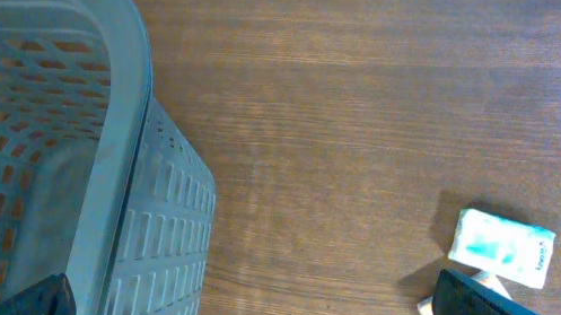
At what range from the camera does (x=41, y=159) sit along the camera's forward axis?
427 mm

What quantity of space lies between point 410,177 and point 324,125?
0.360ft

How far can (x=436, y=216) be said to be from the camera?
391mm

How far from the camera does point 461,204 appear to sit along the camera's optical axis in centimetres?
39.0

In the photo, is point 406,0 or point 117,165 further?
point 406,0

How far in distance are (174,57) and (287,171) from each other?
22.0 centimetres

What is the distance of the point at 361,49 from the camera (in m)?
0.448

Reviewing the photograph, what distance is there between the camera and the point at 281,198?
0.417 meters

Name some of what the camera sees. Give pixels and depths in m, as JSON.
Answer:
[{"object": "teal pack", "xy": [505, 248], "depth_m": 0.349}, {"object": "grey basket", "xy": [108, 128], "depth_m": 0.148}]

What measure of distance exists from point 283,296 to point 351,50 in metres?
0.296

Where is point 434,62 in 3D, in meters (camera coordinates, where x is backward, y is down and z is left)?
(-0.432, -0.109, -0.175)

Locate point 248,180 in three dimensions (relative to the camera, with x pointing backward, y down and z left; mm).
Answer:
(-428, 26, 37)

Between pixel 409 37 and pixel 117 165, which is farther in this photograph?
pixel 409 37

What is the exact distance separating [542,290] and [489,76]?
225 mm

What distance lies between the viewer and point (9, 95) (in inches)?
12.21

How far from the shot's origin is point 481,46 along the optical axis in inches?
16.88

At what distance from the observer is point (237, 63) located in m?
0.468

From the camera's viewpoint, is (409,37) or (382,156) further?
(409,37)
